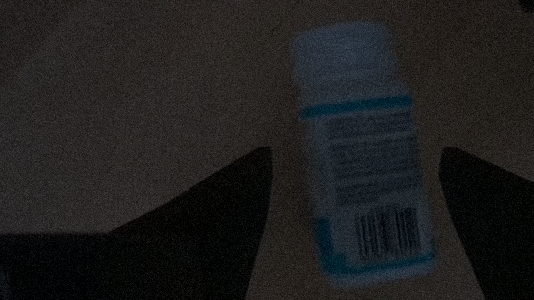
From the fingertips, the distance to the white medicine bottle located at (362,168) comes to three millimetres.
